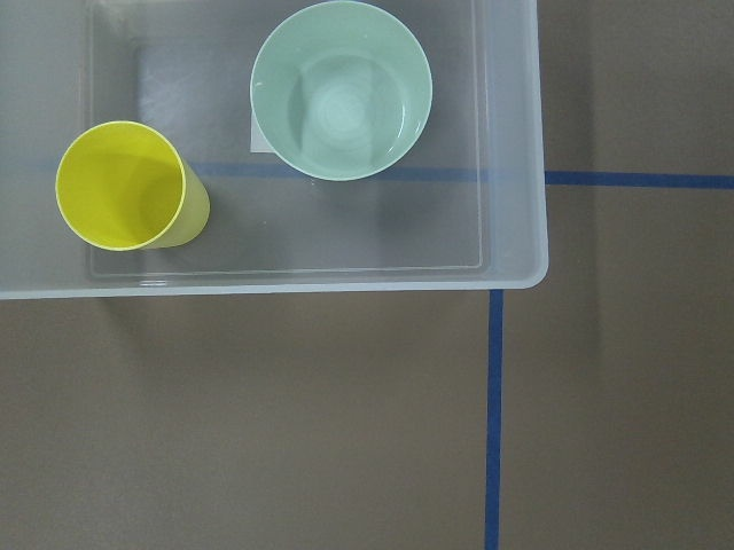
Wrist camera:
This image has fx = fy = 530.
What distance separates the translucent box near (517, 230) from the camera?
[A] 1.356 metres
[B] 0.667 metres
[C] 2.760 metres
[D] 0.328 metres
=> D
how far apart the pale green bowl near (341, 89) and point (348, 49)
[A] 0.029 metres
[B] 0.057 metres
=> A
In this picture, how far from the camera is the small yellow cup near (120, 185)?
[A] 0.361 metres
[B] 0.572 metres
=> A
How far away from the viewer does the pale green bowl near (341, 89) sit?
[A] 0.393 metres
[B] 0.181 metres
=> A
